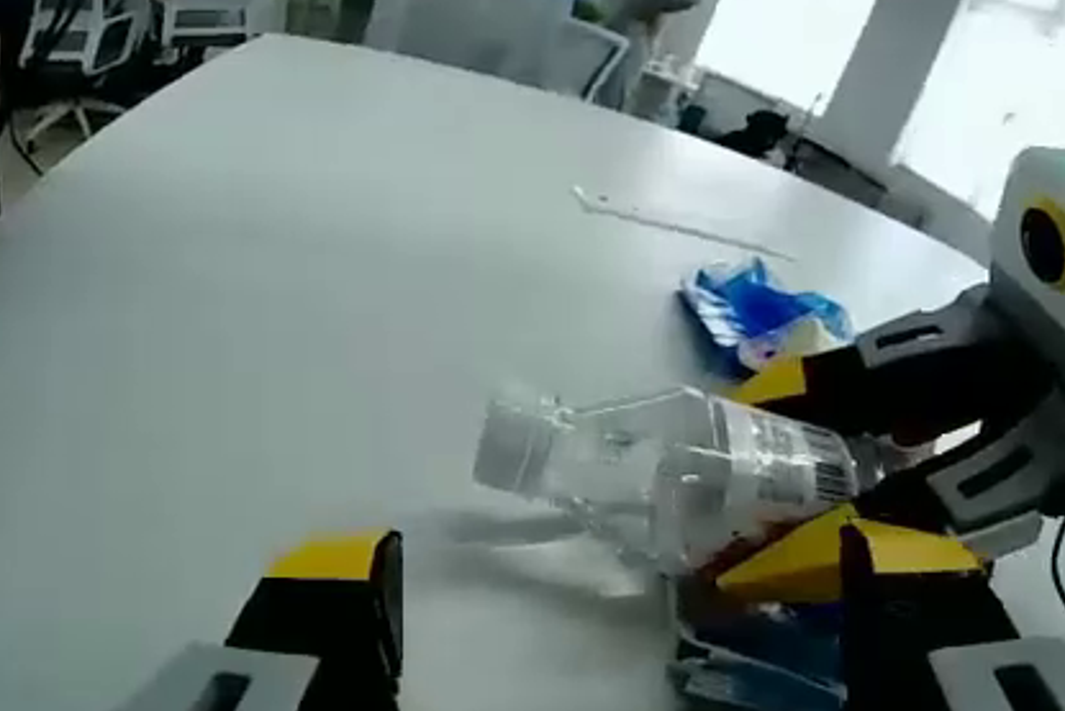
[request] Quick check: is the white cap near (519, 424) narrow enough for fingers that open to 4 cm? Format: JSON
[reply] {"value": true}
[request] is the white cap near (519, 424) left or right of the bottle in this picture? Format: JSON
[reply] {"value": "left"}
